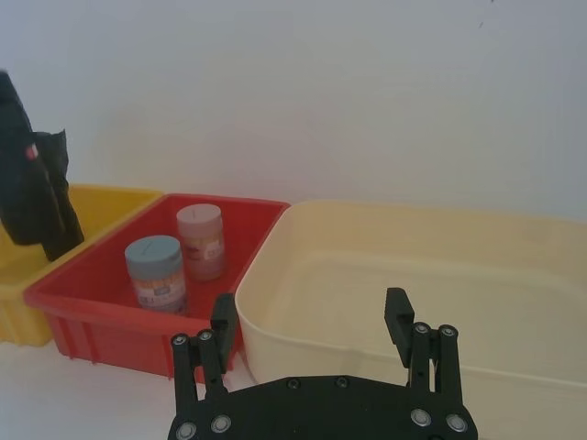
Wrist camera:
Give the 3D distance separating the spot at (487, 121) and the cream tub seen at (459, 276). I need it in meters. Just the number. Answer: 0.194
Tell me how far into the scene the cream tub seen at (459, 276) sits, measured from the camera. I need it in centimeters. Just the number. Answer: 43.3
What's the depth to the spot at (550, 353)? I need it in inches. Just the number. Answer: 13.0
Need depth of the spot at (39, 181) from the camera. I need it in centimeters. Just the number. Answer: 34.3
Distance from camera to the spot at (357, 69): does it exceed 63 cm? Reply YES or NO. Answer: NO
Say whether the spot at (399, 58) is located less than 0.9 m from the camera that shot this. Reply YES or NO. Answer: YES
